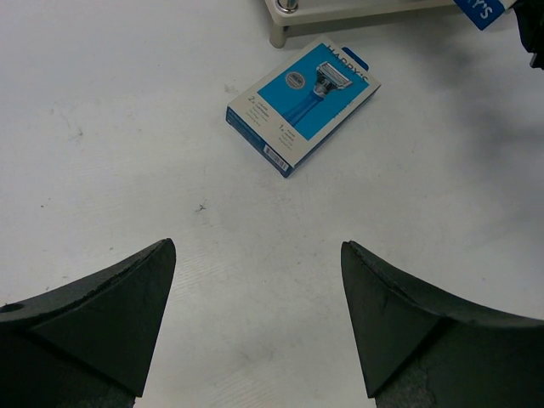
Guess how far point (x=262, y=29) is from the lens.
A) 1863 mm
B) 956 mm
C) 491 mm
C
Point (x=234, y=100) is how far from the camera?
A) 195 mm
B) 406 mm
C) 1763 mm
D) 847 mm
B
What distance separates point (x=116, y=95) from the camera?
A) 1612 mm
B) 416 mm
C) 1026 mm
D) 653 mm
B
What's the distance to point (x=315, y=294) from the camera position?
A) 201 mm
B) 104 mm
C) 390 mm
C
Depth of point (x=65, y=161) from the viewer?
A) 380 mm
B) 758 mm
A
